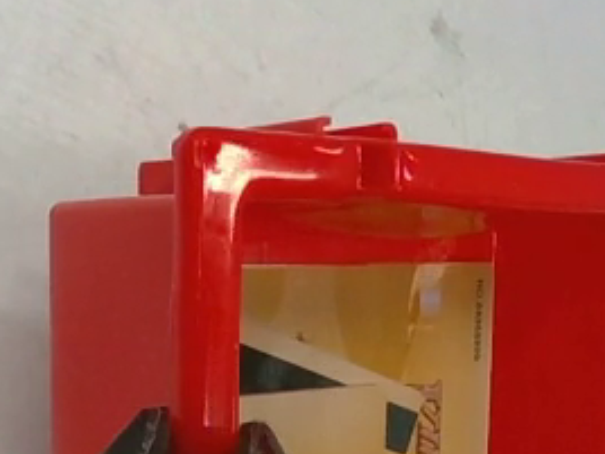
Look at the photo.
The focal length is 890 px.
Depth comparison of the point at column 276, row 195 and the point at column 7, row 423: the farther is the point at column 7, row 423.
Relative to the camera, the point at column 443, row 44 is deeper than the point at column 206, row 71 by 0.062 m.
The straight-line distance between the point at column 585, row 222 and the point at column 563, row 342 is 0.035 m.
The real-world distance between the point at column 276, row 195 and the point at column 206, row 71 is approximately 0.194 m.
